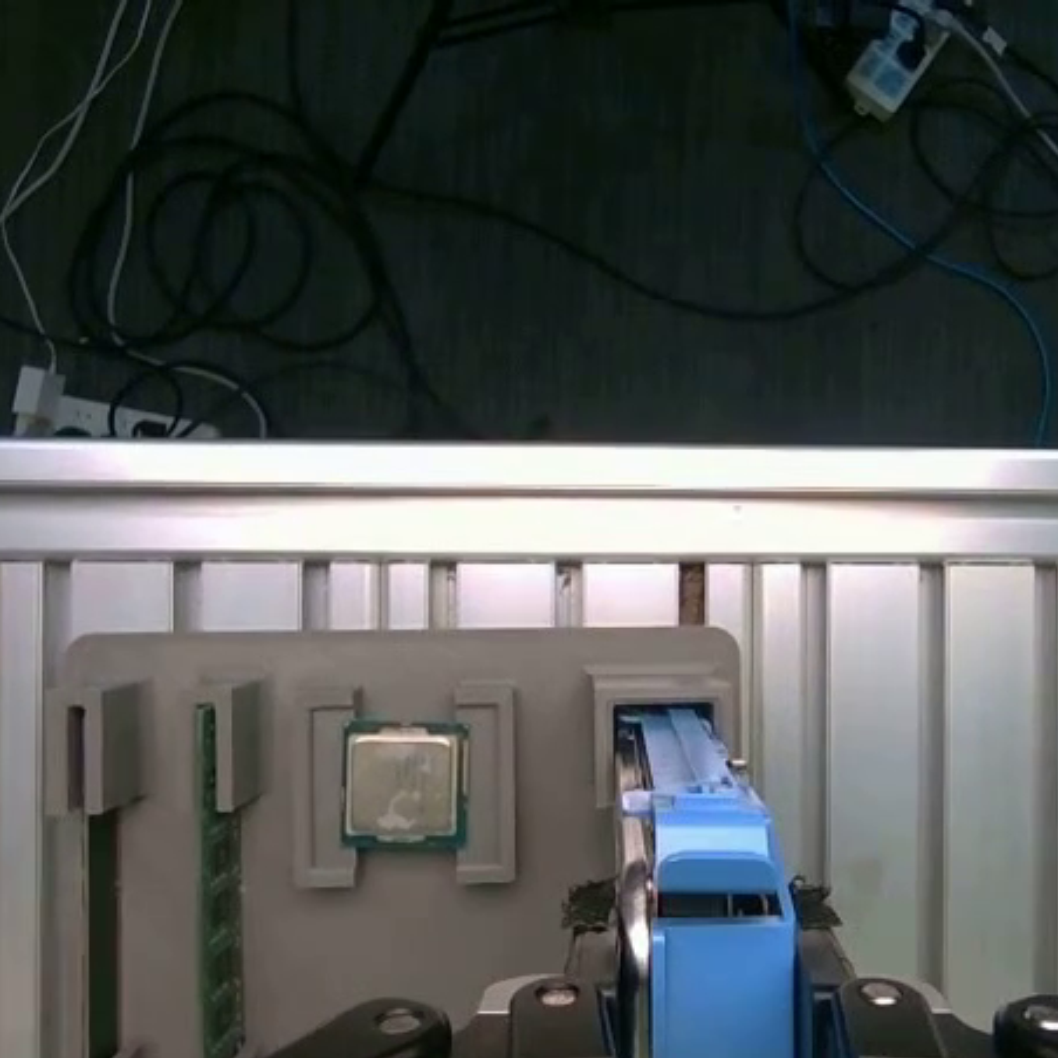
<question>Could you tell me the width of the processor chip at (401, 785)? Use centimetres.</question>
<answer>I'd put it at 3.6 cm.</answer>
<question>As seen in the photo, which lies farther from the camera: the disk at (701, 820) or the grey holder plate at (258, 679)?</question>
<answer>I'd go with the grey holder plate.</answer>
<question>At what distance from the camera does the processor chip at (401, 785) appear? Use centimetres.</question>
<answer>27.2 cm.</answer>
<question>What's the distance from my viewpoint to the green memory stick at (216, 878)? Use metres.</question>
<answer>Around 0.262 m.</answer>
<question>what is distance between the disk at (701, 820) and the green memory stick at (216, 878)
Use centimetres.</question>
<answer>That's roughly 17.7 cm.</answer>
